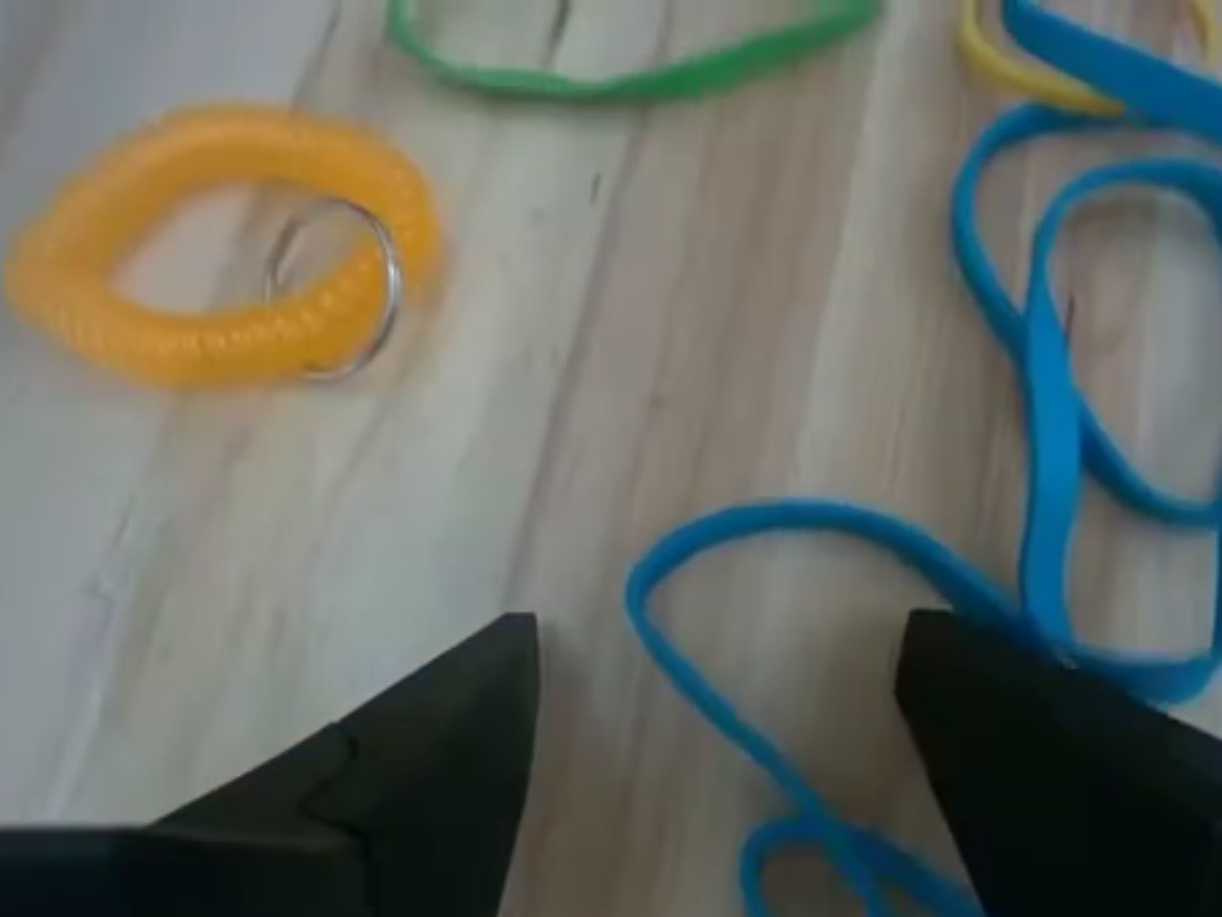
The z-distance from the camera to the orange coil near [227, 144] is 11.9 centimeters.
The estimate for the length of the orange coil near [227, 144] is 5.7 centimeters.
